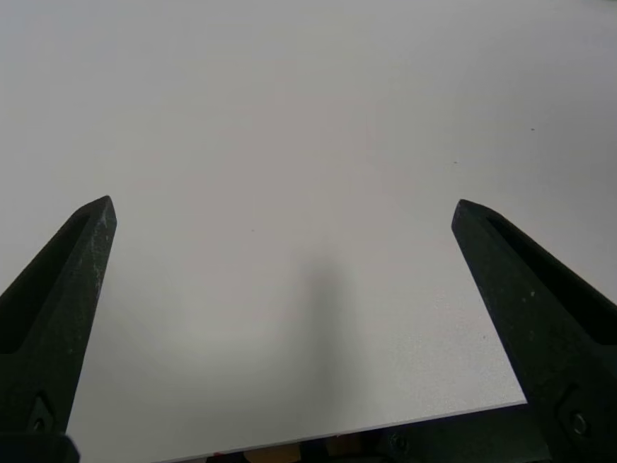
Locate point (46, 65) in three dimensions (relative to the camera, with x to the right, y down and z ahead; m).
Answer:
(-0.164, -0.104, 0.266)

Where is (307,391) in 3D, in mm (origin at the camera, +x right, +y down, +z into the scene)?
(-1, 63, 182)

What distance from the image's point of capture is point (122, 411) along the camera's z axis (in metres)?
0.18

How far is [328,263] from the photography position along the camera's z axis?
0.20 meters

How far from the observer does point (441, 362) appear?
18.4cm

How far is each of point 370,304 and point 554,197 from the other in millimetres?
92

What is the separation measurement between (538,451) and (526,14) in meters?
0.21

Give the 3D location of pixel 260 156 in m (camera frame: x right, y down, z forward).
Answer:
(-0.025, -0.037, 0.227)

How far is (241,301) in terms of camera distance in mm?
198

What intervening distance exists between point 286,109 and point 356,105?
0.116 ft

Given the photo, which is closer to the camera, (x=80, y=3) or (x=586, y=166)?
(x=586, y=166)

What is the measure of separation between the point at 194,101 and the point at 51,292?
185 millimetres

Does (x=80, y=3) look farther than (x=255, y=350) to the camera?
Yes

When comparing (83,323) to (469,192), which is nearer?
(83,323)

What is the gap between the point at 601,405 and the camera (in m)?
0.08

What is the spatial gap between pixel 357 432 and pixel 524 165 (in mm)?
137

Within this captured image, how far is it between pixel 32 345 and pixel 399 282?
152mm

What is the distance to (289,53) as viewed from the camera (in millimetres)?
254

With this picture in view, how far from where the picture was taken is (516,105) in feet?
0.75

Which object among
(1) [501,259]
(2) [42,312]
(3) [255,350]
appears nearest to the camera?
(2) [42,312]

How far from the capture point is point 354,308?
7.66 inches

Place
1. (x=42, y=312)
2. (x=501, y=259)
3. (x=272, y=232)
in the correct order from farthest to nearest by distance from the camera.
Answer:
(x=272, y=232), (x=501, y=259), (x=42, y=312)

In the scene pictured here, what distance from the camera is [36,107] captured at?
252mm
